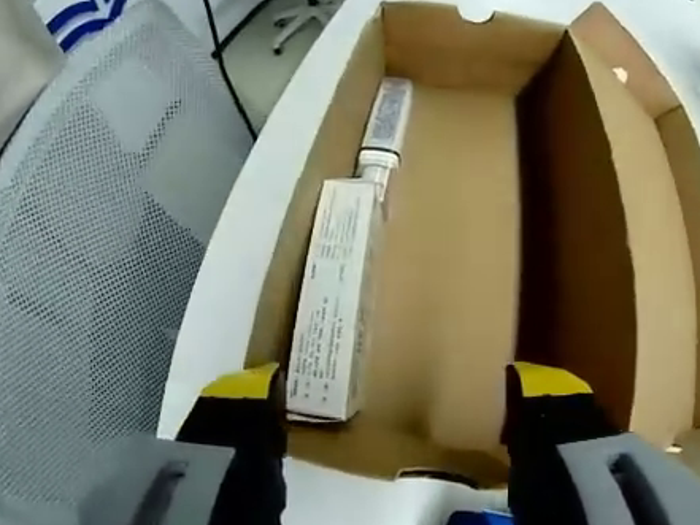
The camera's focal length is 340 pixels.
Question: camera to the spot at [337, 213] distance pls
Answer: ~165 millimetres

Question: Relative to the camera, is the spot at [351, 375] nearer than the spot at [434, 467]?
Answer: no

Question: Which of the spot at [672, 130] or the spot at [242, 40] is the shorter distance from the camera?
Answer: the spot at [672, 130]

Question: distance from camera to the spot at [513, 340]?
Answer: ~186 millimetres

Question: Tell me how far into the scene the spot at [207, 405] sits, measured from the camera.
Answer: ~87 millimetres

